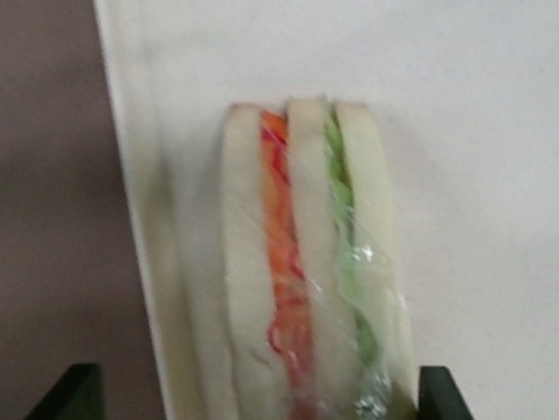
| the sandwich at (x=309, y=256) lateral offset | 1.2 centimeters to the right |
